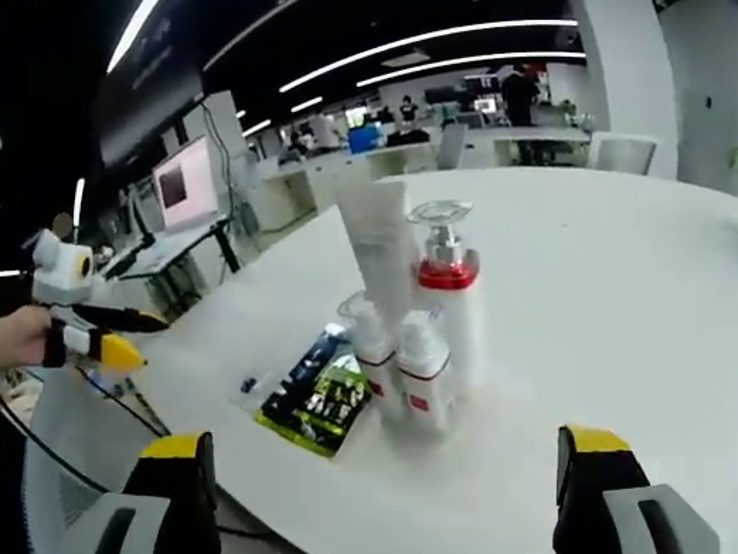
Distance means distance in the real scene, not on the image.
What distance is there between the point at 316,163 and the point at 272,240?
1078mm

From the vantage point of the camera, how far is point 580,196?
1.967 ft

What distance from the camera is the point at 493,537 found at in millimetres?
129

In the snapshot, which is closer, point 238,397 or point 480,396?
point 480,396

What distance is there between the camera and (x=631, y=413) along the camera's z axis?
0.16 metres

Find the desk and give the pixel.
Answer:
(673, 313)

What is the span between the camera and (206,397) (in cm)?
33.4

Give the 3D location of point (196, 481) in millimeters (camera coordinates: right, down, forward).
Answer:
(-52, 58, 62)

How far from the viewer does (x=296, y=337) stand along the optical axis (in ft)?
1.31

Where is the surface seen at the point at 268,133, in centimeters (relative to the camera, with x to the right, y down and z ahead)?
(-188.8, -269.9, 496.8)

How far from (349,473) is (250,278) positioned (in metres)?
0.54

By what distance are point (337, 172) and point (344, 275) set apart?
2.59 m

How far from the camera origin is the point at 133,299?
1413mm

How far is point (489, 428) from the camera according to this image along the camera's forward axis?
0.686 feet

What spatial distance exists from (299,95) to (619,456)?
6.00 m

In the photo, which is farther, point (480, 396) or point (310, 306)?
point (310, 306)

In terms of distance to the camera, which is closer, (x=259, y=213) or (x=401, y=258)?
(x=401, y=258)

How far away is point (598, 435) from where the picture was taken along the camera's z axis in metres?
0.07
